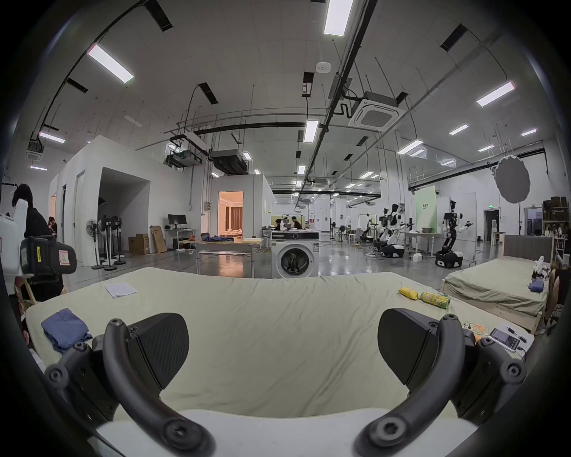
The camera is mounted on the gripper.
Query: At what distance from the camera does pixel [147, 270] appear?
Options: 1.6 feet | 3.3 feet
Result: 3.3 feet
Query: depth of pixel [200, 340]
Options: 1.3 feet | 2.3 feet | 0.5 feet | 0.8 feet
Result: 1.3 feet
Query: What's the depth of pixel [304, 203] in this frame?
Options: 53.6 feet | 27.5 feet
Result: 27.5 feet
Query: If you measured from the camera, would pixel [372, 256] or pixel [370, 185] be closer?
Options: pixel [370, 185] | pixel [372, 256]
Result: pixel [372, 256]
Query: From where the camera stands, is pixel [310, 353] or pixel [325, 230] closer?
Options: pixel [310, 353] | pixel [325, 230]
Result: pixel [310, 353]
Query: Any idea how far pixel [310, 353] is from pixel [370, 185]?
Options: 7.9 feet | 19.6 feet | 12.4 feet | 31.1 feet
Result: 31.1 feet
